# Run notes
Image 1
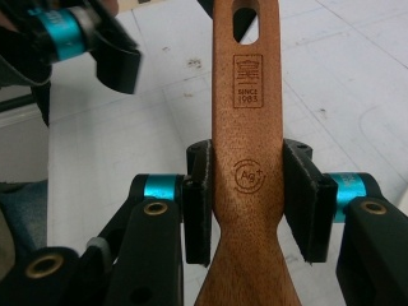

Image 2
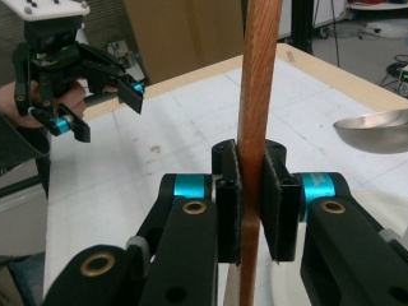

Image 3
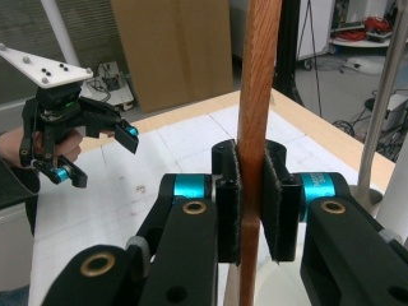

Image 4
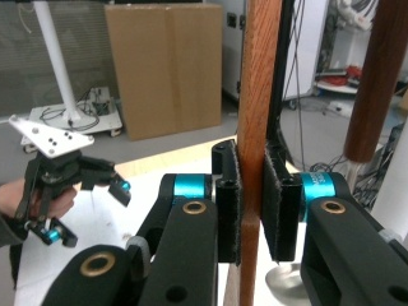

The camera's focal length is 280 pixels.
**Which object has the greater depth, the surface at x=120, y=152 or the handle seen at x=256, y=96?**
The surface at x=120, y=152.

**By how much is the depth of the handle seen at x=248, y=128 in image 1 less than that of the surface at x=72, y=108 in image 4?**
83.2 inches.

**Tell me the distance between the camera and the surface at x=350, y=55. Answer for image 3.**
103.9 inches.

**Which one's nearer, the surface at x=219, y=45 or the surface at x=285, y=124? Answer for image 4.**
The surface at x=219, y=45.

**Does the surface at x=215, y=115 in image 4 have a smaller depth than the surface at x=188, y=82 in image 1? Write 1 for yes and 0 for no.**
0

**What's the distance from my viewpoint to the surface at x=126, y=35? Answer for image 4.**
67.8 inches.

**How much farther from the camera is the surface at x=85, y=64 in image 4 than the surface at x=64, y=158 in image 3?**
83.9 inches.

